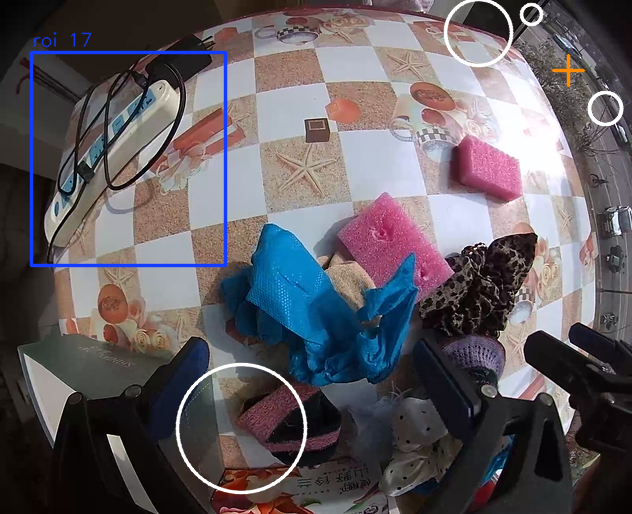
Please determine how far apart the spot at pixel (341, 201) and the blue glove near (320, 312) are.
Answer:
9.5 cm
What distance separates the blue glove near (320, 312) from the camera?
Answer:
12.0 cm
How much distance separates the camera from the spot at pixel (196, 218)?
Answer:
18.2 cm
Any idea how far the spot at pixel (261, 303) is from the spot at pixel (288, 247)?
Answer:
3.1 cm
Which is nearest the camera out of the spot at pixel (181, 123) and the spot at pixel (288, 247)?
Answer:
The spot at pixel (288, 247)
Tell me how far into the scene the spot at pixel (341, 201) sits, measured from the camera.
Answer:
17.8 cm
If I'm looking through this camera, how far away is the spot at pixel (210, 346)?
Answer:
18.1 cm
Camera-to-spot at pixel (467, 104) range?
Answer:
17.4 cm
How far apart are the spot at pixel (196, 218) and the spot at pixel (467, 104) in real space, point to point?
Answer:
29.4 cm
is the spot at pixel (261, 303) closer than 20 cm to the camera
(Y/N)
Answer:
Y
